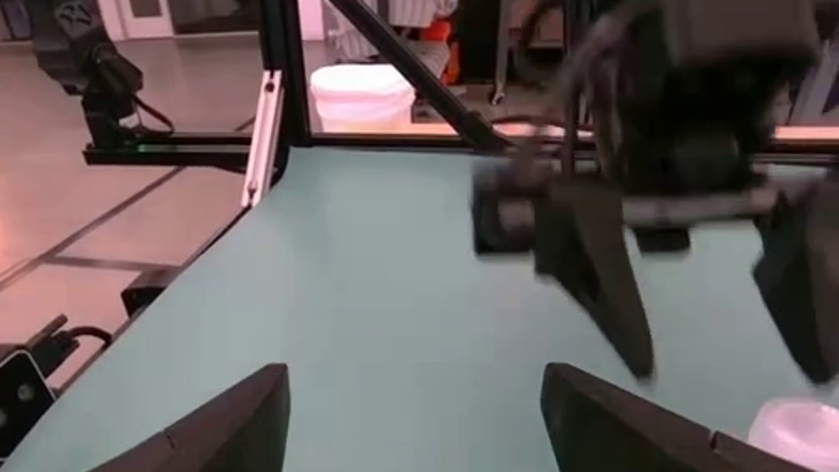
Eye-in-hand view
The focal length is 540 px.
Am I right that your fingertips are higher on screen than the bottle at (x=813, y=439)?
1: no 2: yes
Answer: 2
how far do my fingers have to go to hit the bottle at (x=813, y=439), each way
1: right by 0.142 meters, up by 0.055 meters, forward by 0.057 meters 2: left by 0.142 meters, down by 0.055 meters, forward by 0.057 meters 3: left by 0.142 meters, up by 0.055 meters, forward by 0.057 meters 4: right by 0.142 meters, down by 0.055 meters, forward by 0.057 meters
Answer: 4
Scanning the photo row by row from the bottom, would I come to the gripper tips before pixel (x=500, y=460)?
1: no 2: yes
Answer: 1
